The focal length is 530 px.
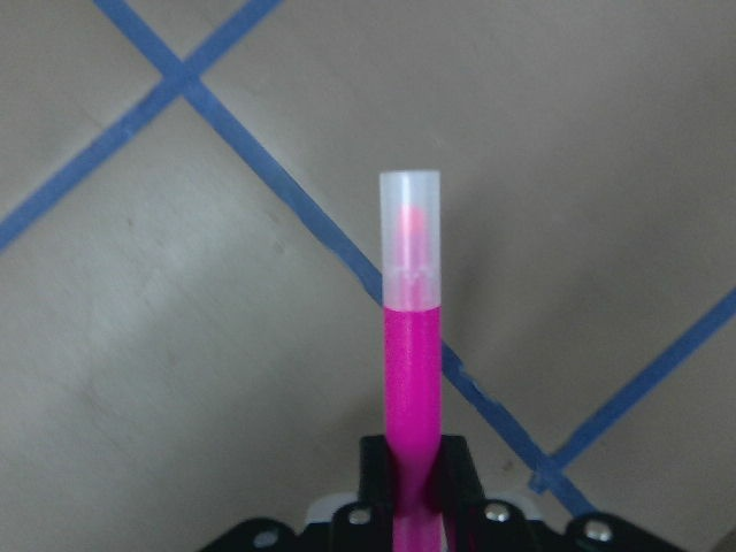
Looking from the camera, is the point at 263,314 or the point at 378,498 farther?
the point at 263,314

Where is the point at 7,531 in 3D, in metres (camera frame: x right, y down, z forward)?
(-0.159, 0.111, 0.232)

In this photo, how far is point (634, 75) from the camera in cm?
23.2

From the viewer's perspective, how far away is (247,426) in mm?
234

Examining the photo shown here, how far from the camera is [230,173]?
0.23m

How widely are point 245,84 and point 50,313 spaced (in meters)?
0.13

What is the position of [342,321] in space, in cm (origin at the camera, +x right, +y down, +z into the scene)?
(-1.3, 1.9, 23.3)

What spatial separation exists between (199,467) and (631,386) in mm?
196

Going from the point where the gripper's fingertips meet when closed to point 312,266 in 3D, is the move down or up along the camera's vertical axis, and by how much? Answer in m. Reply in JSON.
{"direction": "up", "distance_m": 0.063}

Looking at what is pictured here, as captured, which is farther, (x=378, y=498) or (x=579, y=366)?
(x=579, y=366)

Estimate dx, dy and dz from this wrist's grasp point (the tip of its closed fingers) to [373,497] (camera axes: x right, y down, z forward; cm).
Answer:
(-1.2, -0.6, -3.5)

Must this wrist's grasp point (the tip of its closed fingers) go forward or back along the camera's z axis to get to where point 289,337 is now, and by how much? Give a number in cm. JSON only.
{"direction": "forward", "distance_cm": 7.2}

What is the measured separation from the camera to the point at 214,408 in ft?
0.76

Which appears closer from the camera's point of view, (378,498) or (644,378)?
(378,498)

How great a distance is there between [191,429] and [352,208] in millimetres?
119

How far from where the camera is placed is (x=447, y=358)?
0.24 m

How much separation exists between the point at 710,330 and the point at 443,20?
0.596 ft

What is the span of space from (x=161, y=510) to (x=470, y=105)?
22.3 centimetres

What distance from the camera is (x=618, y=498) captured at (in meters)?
0.24

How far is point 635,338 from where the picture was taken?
0.784 ft

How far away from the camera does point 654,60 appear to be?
232 millimetres

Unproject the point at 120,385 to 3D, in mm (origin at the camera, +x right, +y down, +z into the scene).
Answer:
(-109, 47, 231)

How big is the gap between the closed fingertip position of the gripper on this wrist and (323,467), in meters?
0.09

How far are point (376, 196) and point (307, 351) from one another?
0.243ft

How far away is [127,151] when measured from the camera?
22.5 centimetres
